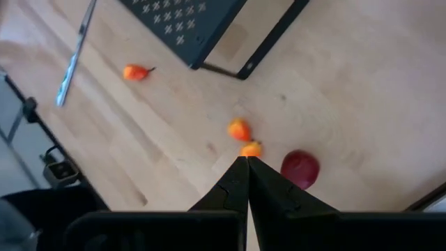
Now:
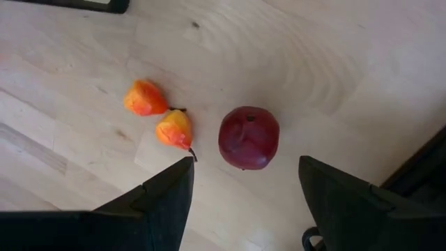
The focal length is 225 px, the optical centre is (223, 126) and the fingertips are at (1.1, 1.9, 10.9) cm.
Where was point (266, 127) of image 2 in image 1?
[312, 166]
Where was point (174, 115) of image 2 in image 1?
[255, 144]
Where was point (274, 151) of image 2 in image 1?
[314, 181]
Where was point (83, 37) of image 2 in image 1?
[213, 84]
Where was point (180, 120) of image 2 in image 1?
[258, 148]
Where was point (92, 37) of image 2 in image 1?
[218, 86]
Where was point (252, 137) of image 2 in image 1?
[304, 169]
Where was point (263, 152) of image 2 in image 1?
[307, 179]
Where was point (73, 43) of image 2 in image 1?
[204, 86]
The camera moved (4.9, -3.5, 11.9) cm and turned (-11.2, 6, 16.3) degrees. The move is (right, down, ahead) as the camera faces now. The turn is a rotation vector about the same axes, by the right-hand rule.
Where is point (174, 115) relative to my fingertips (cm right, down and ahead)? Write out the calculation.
Match in image 1: (255, 144)
Lens distortion: small
With the camera's turn undone = (255, 144) rotated by (11.2, -6, -16.3) degrees = (229, 94)
Shift in x = 229 - 174 = 55 px
Pixels from centre = 229 - 223 = 6 px
Depth = (focal length · move right - pixels from centre · move ahead) / shift = (225 · 4.9 - 6 · 11.9) / 55 = (1102.5 - 71.4) / 55 = 1031.1 / 55 = 18.7 cm
Right of the camera = (x - centre x) · depth / focal length = (174 - 223) · 18.7 / 225 = -4.1 cm
Down from the camera = (y - centre y) · depth / focal length = (115 - 126) · 18.7 / 225 = -0.9 cm
From the fingertips = (right, down, depth) - fingertips = (-4.1, -0.9, 18.7) - (1.1, 1.9, 10.9) = (-5.2, -2.8, 7.8) cm
If I closed now, would that point be between the fingertips? no
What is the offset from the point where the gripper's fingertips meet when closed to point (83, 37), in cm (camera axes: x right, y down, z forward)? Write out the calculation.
Match in image 1: (213, 84)
Lens distortion: small
With the camera's turn undone = (213, 84) rotated by (11.2, -6, -16.3) degrees = (169, 44)
Shift in x = 169 - 83 = 86 px
Pixels from centre = 169 - 223 = -54 px
Depth = (focal length · move right - pixels from centre · move ahead) / shift = (225 · 4.9 - (-54) · 11.9) / 86 = (1102.5 - (-642.6)) / 86 = 1745.1 / 86 = 20.3 cm
Right of the camera ≈ -12.8 cm
Down from the camera ≈ -8.1 cm
From the fingertips = (right, down, depth) - fingertips = (-12.8, -8.1, 20.3) - (1.1, 1.9, 10.9) = (-13.9, -10.0, 9.4) cm
If I closed now, would that point be between the fingertips? no
